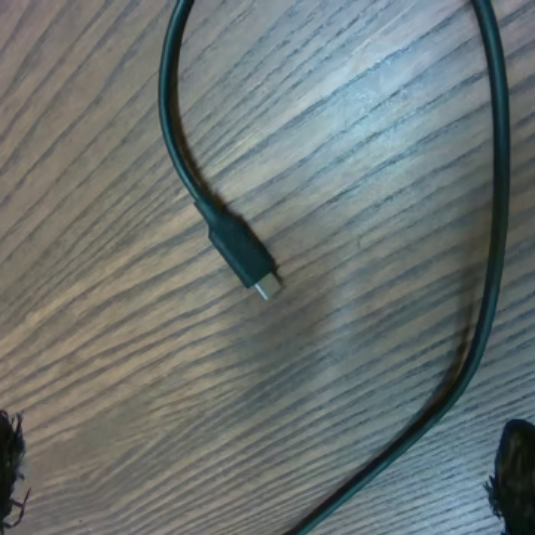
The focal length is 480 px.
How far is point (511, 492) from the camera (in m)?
0.090
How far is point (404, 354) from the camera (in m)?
0.160
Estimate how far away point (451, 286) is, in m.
0.150
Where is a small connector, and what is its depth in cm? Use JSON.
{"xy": [237, 244], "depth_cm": 16.6}
